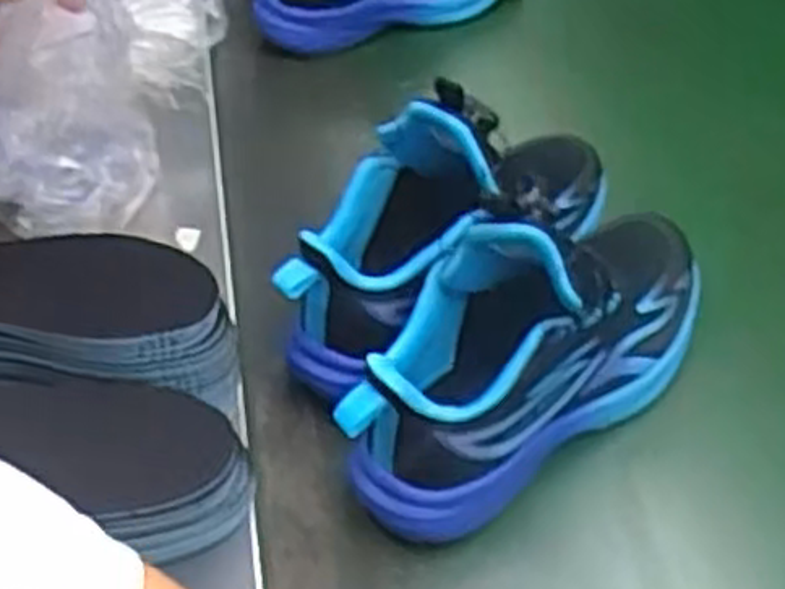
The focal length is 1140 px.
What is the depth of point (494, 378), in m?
0.569
